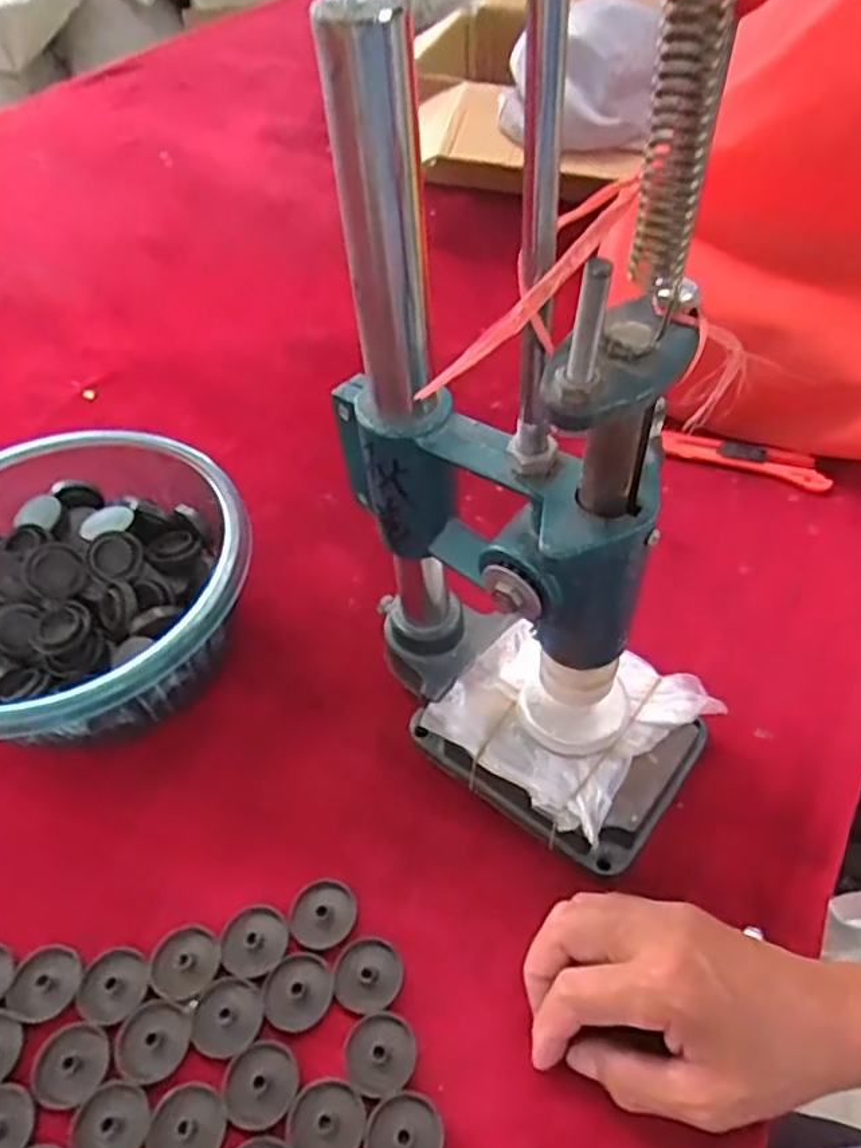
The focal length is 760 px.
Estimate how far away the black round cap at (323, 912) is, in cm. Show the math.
Edge pixels: (322, 880), (322, 953)
Real span ≈ 3.8 cm
Span in the image = 953 - 880 = 73 px
Depth = focal length · real span / span in the image = 760 · 3.8 / 73 = 39.6 cm
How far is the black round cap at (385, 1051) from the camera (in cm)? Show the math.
Edge pixels: (380, 1013), (380, 1100)
Real span ≈ 4.0 cm
Span in the image = 1100 - 1013 = 87 px
Depth = focal length · real span / span in the image = 760 · 4.0 / 87 = 34.9 cm
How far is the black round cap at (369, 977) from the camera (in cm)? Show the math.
Edge pixels: (368, 938), (368, 1017)
Real span ≈ 3.9 cm
Span in the image = 1017 - 938 = 79 px
Depth = focal length · real span / span in the image = 760 · 3.9 / 79 = 37.5 cm
